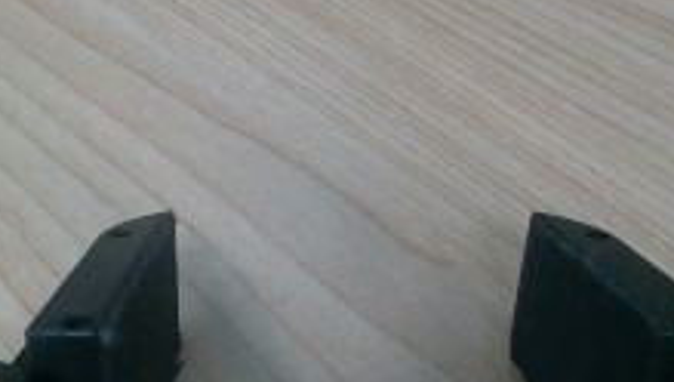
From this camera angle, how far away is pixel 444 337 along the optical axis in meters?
0.11

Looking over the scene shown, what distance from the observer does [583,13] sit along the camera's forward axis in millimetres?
153

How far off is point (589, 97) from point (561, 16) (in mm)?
23

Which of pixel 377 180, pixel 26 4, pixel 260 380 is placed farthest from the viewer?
pixel 26 4

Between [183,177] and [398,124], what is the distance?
4.3cm

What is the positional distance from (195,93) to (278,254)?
0.132 feet

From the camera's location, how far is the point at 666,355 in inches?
2.56

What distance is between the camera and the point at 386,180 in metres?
0.12

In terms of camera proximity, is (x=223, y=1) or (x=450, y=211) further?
(x=223, y=1)

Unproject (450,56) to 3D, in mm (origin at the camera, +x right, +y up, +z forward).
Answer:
(23, 28, 143)

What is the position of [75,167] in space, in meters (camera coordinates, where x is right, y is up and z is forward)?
(-0.049, 0.004, 0.122)

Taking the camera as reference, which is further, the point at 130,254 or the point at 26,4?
the point at 26,4

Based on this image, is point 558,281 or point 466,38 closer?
point 558,281

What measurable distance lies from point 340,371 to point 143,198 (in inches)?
1.86

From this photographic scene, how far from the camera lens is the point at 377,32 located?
14.6 centimetres

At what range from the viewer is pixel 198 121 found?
5.11 inches

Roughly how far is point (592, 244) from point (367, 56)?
7.3 cm

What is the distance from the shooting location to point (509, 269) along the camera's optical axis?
11.6 centimetres

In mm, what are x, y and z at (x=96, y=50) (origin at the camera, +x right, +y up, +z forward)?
(-51, 29, 139)

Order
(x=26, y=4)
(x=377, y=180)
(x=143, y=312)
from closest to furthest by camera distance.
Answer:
(x=143, y=312) → (x=377, y=180) → (x=26, y=4)

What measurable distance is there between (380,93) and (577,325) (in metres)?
0.07

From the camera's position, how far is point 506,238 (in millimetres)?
120

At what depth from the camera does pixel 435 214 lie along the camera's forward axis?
0.12m
